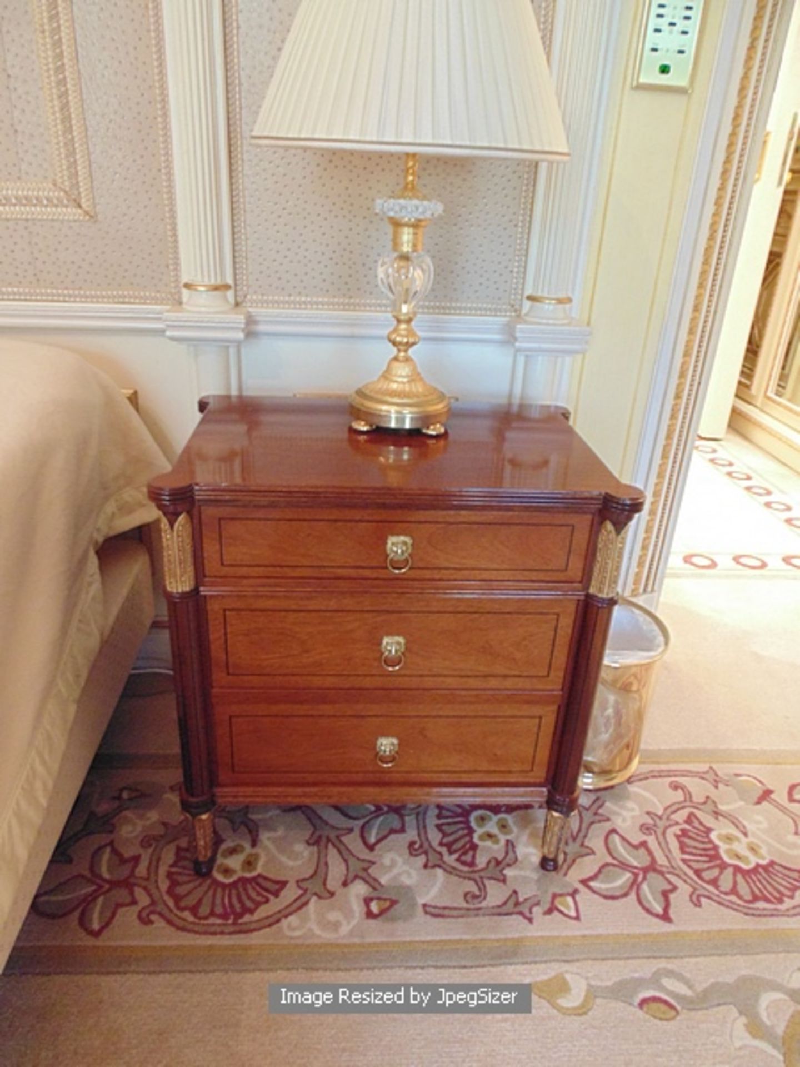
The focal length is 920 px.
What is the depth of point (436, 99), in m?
0.99
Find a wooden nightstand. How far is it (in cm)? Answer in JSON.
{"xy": [385, 606], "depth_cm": 115.8}
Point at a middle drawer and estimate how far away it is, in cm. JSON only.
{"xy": [388, 641], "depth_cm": 117.9}
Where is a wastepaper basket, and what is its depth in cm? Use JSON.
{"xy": [623, 696], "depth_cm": 147.7}
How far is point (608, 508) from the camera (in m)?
1.11
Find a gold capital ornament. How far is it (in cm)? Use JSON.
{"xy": [178, 554], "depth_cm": 109.5}
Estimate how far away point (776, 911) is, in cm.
130.9
